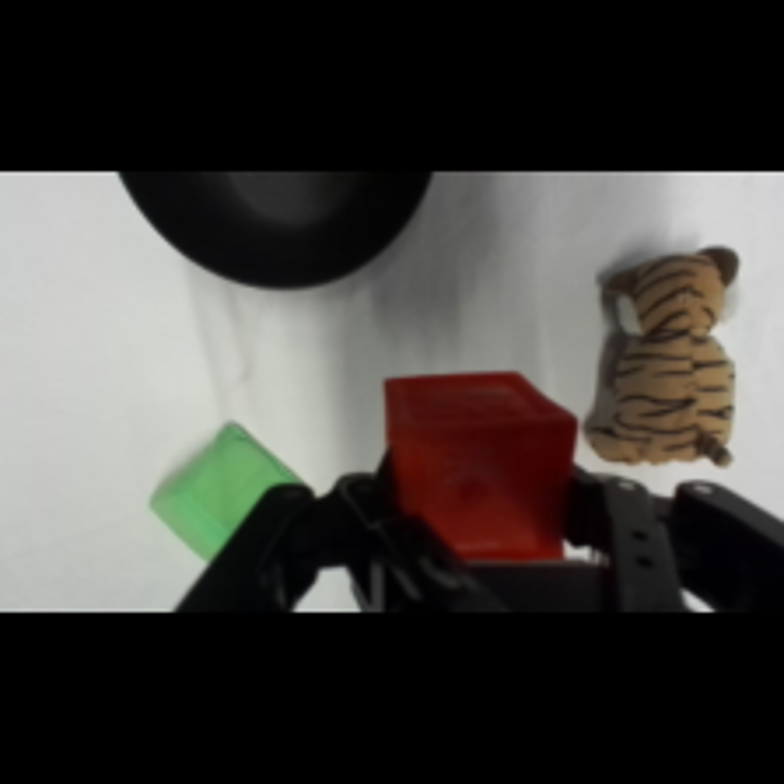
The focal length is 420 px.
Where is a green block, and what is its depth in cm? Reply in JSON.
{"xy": [215, 495], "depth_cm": 30.6}
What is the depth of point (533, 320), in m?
0.31
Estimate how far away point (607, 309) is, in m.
0.30
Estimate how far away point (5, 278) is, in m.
0.30
